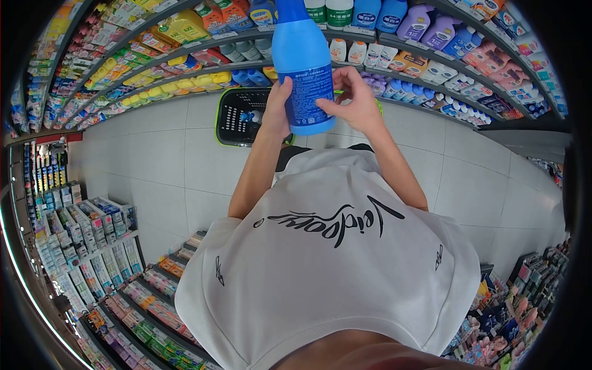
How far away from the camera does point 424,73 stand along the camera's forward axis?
2.138 ft

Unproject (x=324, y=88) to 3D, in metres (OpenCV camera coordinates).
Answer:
(0.058, -0.160, 0.266)

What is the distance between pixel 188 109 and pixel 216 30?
1.29 m

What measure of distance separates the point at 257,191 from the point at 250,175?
0.04 m

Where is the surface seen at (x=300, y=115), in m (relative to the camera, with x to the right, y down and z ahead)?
(0.020, -0.125, 0.302)

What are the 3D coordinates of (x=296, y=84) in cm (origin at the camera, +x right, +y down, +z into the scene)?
(1.3, -15.8, 25.3)

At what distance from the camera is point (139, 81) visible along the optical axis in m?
1.01

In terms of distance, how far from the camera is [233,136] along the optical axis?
1.23 m

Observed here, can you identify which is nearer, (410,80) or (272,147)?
(272,147)

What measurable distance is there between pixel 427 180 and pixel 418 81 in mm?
975

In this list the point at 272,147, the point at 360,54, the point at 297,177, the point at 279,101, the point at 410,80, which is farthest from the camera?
the point at 410,80

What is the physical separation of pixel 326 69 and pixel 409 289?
1.014ft

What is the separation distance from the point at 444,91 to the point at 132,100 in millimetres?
2827

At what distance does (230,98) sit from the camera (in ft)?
3.74

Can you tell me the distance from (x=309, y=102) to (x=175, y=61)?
1.07 meters

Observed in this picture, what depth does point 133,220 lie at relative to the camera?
86.81 inches

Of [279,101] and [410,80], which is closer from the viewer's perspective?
[279,101]

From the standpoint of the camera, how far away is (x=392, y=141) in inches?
11.71

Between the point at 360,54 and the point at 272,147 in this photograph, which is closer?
the point at 272,147

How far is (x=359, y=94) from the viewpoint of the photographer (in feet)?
0.83

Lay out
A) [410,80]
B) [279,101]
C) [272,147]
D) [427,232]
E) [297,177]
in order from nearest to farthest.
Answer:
[427,232]
[279,101]
[272,147]
[297,177]
[410,80]

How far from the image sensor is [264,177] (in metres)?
0.39

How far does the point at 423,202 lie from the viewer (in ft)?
1.14
